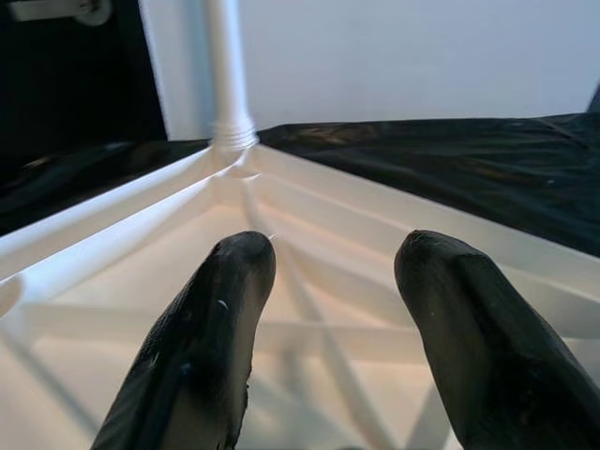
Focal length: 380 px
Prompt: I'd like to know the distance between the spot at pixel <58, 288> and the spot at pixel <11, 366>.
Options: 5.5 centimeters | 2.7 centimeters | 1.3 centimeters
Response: 5.5 centimeters

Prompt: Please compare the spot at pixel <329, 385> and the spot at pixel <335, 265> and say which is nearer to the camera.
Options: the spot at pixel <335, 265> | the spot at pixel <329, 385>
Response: the spot at pixel <329, 385>

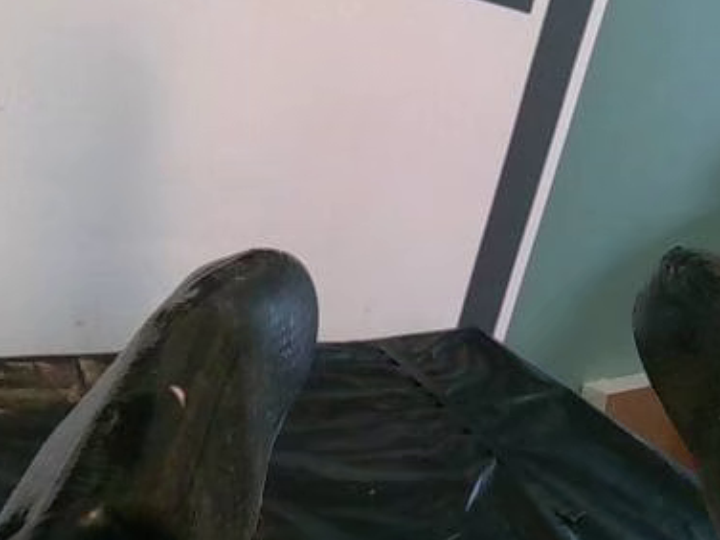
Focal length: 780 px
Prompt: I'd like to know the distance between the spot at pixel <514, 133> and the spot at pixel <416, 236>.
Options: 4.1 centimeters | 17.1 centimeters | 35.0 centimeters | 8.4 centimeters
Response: 17.1 centimeters

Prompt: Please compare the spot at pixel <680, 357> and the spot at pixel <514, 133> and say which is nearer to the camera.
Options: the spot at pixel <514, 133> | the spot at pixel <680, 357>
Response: the spot at pixel <680, 357>

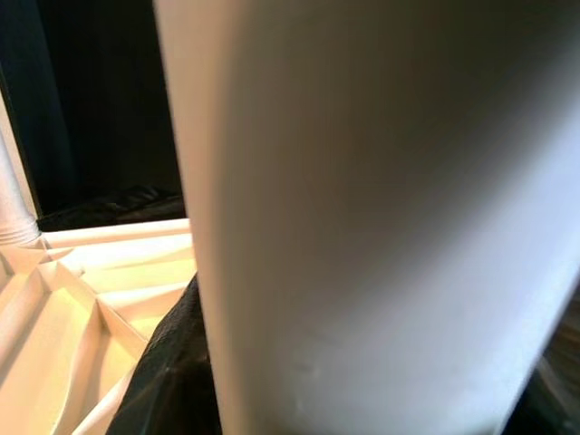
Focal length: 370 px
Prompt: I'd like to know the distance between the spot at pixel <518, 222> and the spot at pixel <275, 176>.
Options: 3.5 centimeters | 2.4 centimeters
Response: 3.5 centimeters

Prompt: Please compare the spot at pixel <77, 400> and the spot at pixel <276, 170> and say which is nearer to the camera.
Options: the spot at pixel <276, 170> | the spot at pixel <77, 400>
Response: the spot at pixel <276, 170>

